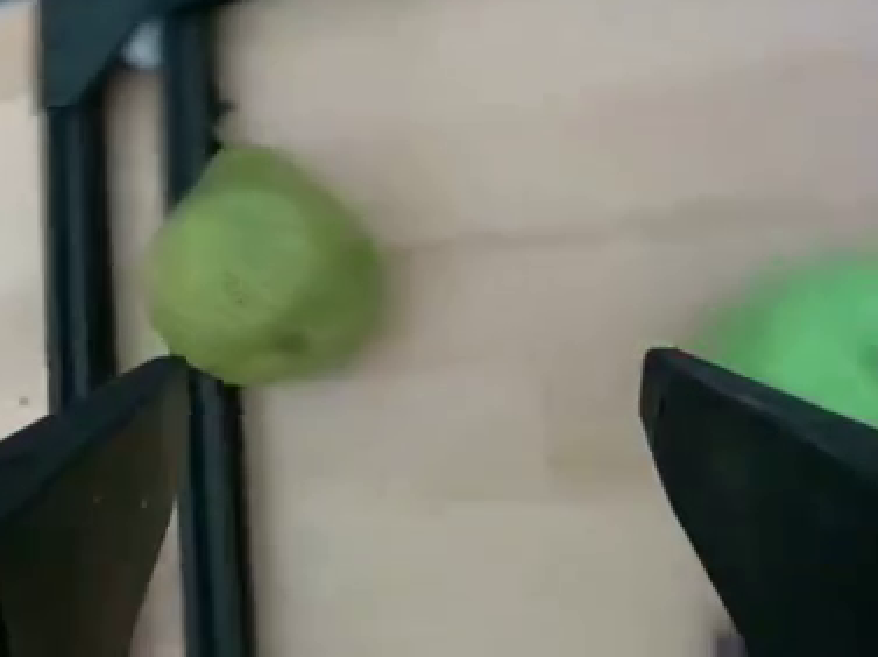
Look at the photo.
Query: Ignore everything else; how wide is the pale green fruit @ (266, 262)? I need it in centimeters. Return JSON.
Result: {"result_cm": 7.5}
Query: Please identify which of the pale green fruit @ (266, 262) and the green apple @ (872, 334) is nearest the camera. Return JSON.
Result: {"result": "green apple"}
